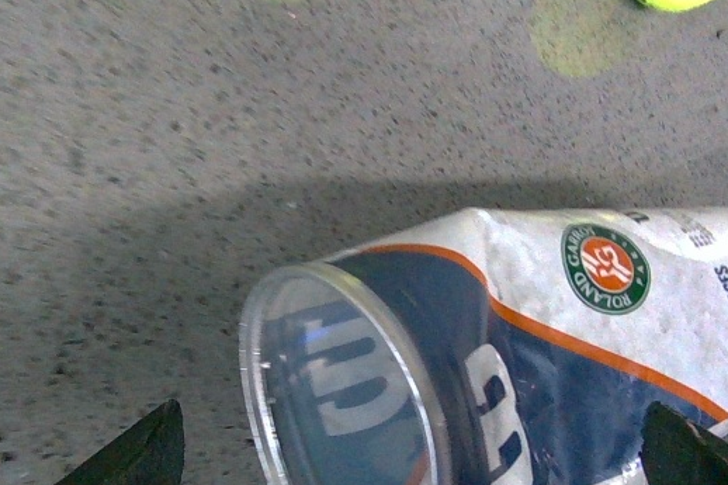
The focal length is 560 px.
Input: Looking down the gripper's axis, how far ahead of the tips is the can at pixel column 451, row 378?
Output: about 1 cm
